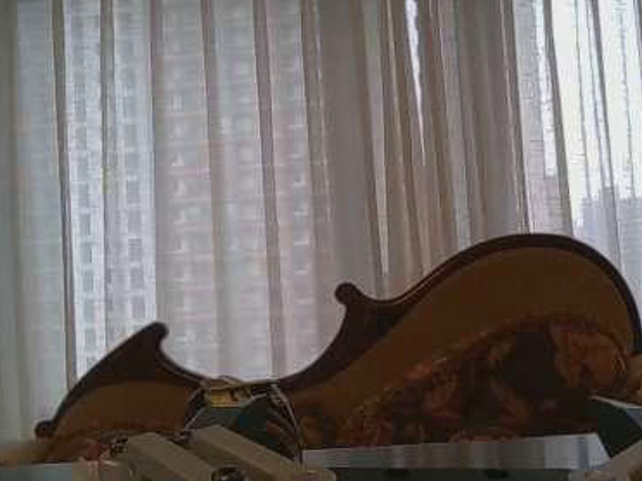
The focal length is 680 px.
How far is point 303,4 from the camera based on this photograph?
258.9 cm

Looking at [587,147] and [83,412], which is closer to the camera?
[83,412]

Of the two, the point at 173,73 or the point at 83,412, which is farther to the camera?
the point at 173,73

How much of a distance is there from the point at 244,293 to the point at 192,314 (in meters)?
0.206

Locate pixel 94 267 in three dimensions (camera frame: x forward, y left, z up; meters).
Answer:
(2.611, 0.832, -0.101)

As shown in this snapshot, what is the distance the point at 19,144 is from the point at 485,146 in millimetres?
1755

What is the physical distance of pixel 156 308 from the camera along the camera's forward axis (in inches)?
101.20

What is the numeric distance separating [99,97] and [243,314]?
98.4 centimetres

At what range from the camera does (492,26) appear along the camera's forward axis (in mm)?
2526

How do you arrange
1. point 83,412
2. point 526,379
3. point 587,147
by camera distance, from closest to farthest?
point 526,379 < point 83,412 < point 587,147

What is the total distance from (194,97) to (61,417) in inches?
49.13

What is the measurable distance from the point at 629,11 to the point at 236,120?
5.046 ft

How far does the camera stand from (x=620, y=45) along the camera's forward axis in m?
2.448

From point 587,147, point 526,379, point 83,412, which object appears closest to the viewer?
point 526,379

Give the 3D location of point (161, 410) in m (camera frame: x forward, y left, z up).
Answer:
(1.865, 0.423, -0.460)

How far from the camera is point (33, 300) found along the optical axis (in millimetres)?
2635

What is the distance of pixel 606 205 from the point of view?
7.897 feet

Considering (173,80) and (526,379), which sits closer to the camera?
(526,379)

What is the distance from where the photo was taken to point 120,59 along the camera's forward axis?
2.660 meters

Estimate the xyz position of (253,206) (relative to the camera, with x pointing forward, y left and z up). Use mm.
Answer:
(2556, 243, 124)

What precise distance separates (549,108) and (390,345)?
1203 mm

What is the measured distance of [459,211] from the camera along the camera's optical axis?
2.483m

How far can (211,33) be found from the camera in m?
2.625
